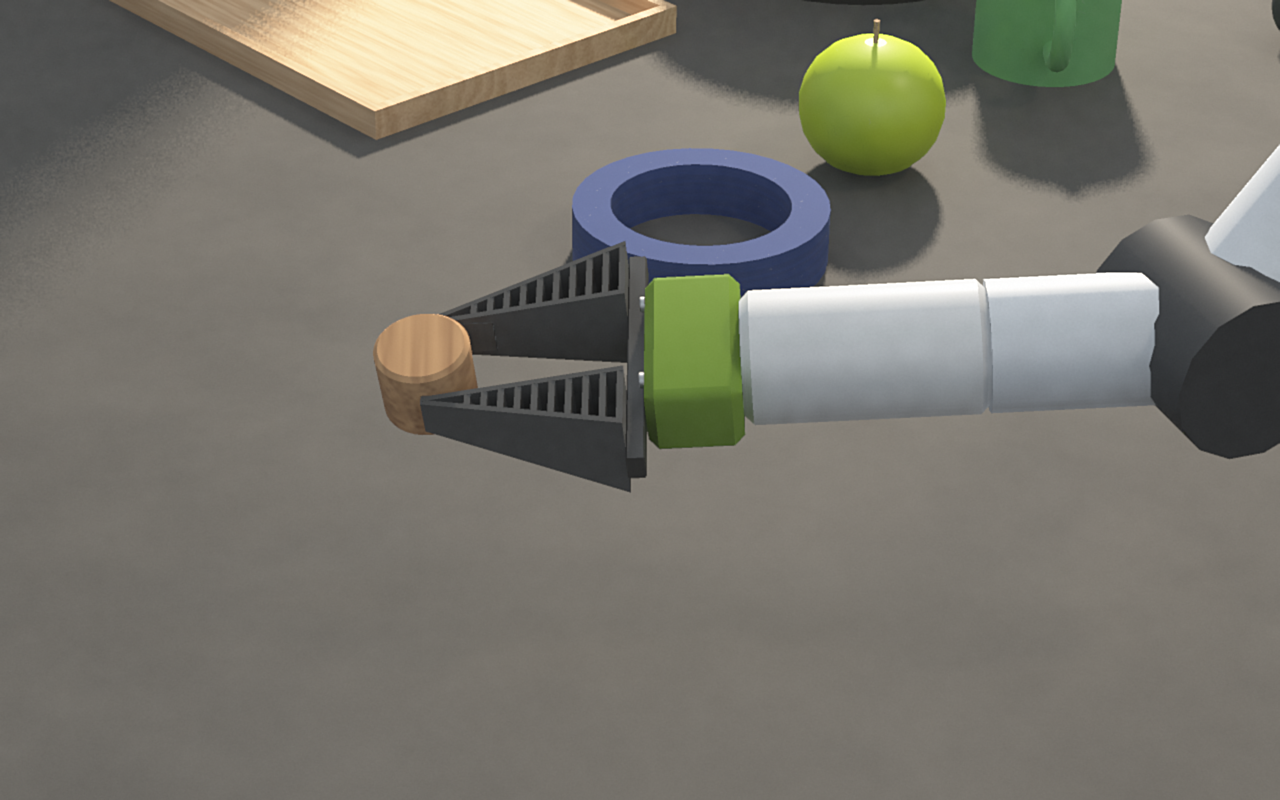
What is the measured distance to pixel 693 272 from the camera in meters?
1.04

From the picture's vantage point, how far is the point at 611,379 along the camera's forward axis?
2.693 feet

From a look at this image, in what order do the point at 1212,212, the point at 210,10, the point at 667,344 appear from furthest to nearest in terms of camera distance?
the point at 210,10 → the point at 1212,212 → the point at 667,344

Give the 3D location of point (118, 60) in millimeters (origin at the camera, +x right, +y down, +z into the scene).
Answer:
(-254, -165, 1270)

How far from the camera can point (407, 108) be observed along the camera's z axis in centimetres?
120.2

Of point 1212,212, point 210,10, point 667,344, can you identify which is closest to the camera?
point 667,344

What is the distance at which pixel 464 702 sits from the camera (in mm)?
836

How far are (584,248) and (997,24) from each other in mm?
288

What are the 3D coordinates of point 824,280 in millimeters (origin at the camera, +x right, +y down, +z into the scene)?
(77, -50, 1083)

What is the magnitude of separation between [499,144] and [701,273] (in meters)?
0.18

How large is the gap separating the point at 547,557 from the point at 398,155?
1.082 ft

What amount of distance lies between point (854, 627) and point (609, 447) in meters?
0.12

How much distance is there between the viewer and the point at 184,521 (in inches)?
36.39

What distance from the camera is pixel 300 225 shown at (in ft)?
3.68

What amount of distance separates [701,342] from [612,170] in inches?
11.84

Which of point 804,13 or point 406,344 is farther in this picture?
point 804,13

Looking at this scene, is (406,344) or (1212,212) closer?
(406,344)

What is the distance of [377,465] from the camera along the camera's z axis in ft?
3.14

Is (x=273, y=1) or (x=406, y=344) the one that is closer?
(x=406, y=344)

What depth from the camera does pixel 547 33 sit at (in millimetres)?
1296

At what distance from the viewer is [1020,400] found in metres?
0.82

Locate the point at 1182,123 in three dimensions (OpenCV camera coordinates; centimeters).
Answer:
(25.3, -12.9, 122.0)

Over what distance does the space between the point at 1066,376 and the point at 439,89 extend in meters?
0.48
